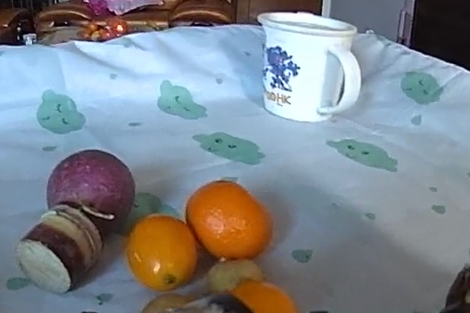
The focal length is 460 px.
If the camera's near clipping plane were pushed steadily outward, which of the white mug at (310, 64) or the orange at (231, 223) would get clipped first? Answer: The orange.
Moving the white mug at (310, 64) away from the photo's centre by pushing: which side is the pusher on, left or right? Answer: Left.
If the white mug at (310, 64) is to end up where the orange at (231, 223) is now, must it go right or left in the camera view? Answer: Left.
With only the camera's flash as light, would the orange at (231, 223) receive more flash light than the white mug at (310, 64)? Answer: Yes.
